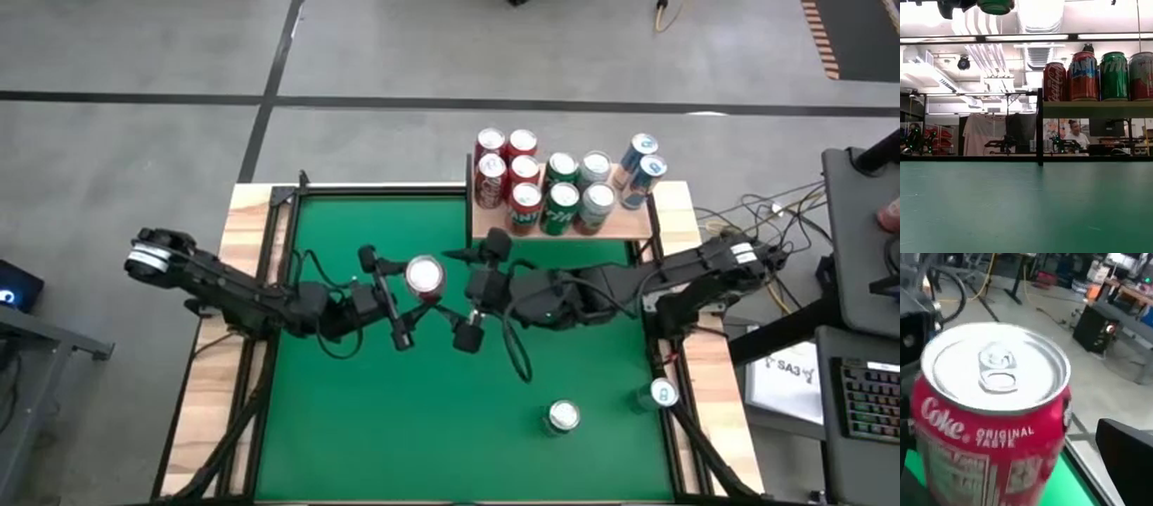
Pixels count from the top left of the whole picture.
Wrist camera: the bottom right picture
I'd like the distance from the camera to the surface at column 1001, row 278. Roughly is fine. Approx. 187 in
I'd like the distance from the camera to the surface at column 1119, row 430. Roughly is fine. Approx. 4 in
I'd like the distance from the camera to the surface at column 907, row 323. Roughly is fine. Approx. 6 in
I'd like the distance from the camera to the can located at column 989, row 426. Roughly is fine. Approx. 4 in
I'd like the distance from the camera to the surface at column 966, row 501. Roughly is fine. Approx. 4 in
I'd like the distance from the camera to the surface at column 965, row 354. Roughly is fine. Approx. 5 in
